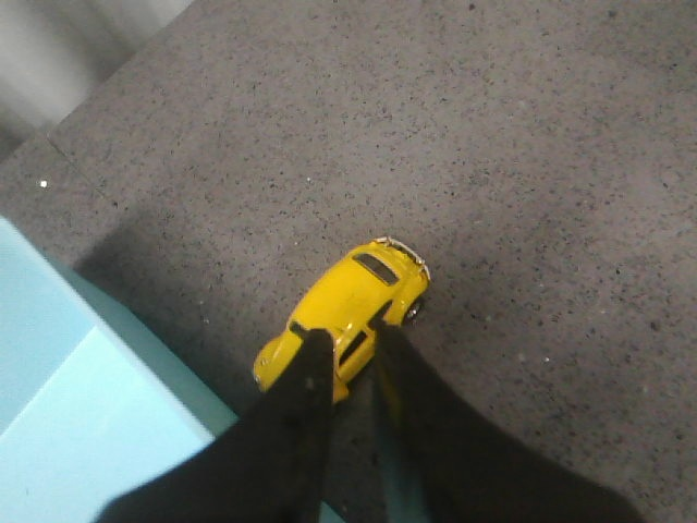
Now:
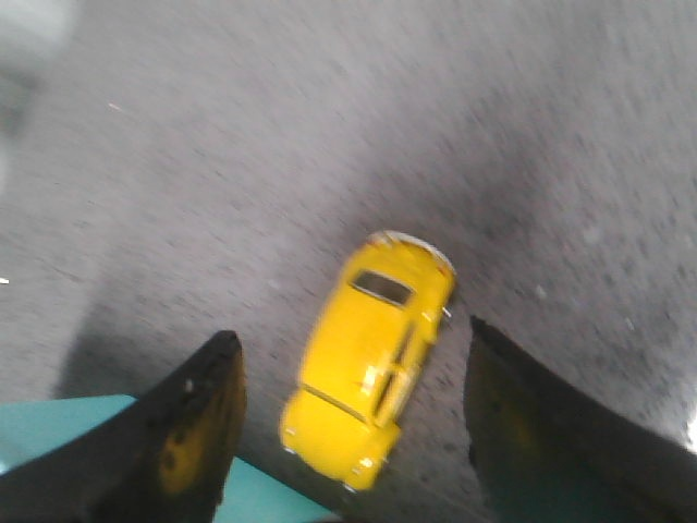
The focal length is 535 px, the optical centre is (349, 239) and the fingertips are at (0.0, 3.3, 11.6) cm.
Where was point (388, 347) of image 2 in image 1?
[368, 311]
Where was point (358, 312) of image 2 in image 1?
[354, 277]
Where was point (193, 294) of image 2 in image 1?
[211, 243]
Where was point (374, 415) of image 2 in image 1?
[339, 363]
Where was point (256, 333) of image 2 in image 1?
[253, 288]
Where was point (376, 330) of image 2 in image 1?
[362, 295]
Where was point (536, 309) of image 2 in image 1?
[481, 331]
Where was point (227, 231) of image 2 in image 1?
[257, 203]
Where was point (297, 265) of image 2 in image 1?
[306, 245]
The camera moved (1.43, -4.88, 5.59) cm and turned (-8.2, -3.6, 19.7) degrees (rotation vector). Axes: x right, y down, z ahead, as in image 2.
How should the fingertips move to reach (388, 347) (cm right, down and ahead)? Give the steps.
In image 1: (368, 311)
Lens distortion: small
Without the rotation = (368, 311) rotated by (8.2, 3.6, -19.7) degrees = (411, 219)
Shift in y = 219 - 347 = -128 px
Pixels from centre = 219 - 239 = -20 px
Depth = (focal length * move down - pixels from centre * move ahead) / shift = (535 * (-4.88) - (-20) * 5.59) / (-128) = (-2610.8 - (-111.8)) / (-128) = -2499 / (-128) = 19.5 cm
Right of the camera = (x - centre x) * depth / focal length = (388 - 349) * 19.5 / 535 = 1.4 cm
Down from the camera = (y - centre y) * depth / focal length = (347 - 239) * 19.5 / 535 = 3.9 cm
Offset = (right, down, depth) - fingertips = (1.4, 3.9, 19.5) - (0.0, 3.3, 11.6) = (1.4, 0.6, 7.9) cm
Is that point where the fingertips would close? no
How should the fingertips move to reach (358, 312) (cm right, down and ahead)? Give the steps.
In image 1: (354, 277)
Lens distortion: small
Without the rotation = (354, 277) rotated by (8.2, 3.6, -19.7) degrees = (387, 192)
Shift in y = 192 - 312 = -120 px
Pixels from centre = 192 - 239 = -47 px
Depth = (focal length * move down - pixels from centre * move ahead) / shift = (535 * (-4.88) - (-47) * 5.59) / (-120) = (-2610.8 - (-262.73)) / (-120) = -2348.07 / (-120) = 19.6 cm
Right of the camera = (x - centre x) * depth / focal length = (358 - 349) * 19.6 / 535 = 0.3 cm
Down from the camera = (y - centre y) * depth / focal length = (312 - 239) * 19.6 / 535 = 2.7 cm
Offset = (right, down, depth) - fingertips = (0.3, 2.7, 19.6) - (0.0, 3.3, 11.6) = (0.3, -0.6, 8.0) cm
Is that point where the fingertips would close? no
